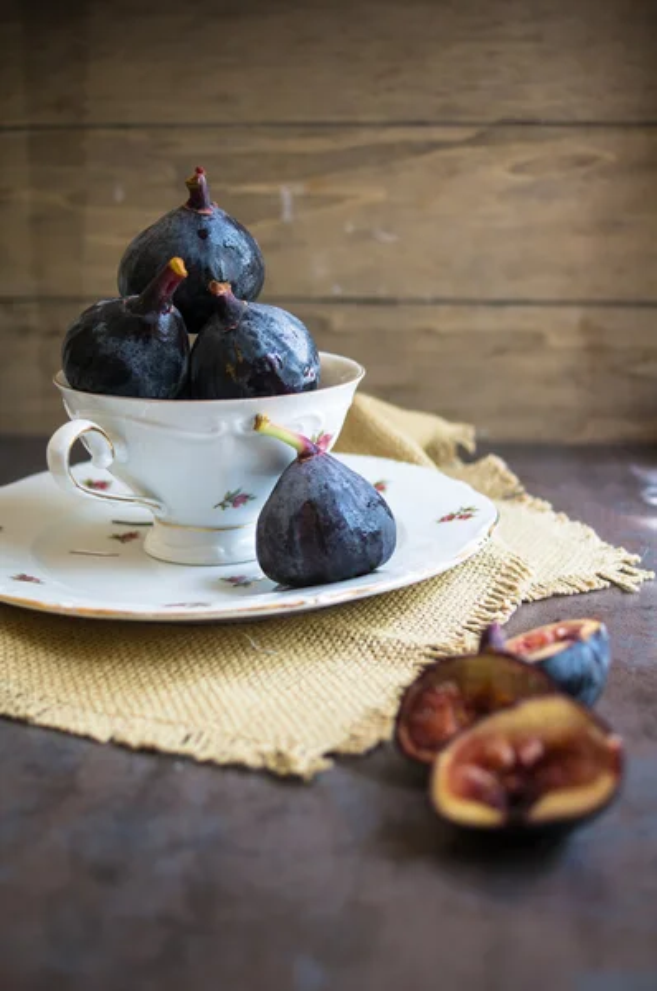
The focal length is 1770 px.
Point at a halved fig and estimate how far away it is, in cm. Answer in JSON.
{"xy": [529, 768], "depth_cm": 44.3}
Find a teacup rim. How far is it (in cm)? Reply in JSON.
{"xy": [225, 403], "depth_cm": 55.8}
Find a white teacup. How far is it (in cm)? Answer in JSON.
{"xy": [197, 458], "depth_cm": 57.1}
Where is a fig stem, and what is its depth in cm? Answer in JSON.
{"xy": [286, 436], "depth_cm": 55.5}
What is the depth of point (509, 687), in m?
0.47
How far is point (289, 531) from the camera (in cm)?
54.6
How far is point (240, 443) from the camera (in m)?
0.57
